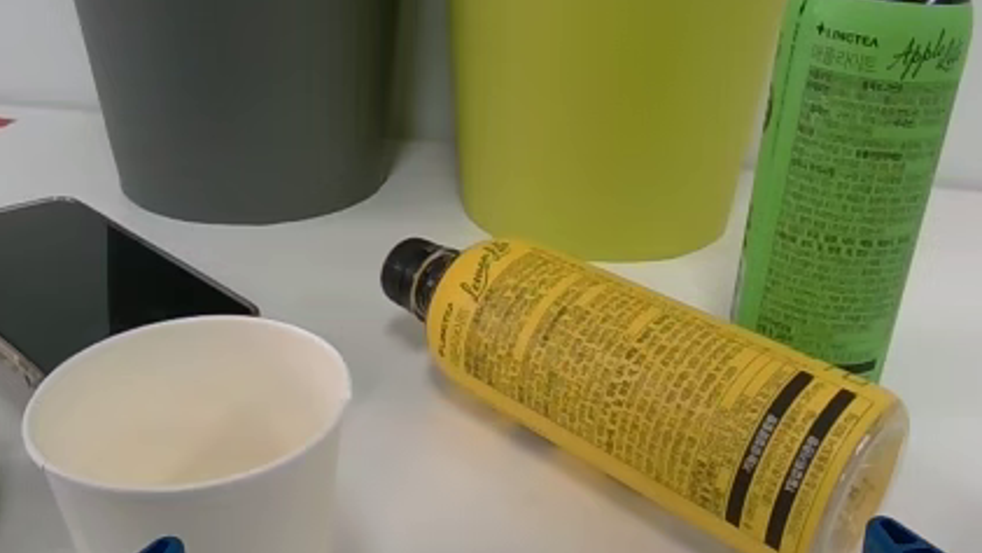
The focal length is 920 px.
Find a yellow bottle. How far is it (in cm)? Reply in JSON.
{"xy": [796, 465], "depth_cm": 25.2}
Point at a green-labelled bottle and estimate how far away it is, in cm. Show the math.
Location: (868, 61)
Opposite edges: (773, 75), (947, 121)
Size in pixels = sqrt((947 - 773)**2 + (121 - 75)**2) = 180 px
Actual size ~ 6.0 cm
Depth = focal length * actual size / size in pixels = 920 * 6.0 / 180 = 30.7 cm
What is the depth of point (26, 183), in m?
0.53
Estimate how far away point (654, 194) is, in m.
0.47
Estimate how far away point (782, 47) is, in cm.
31.9
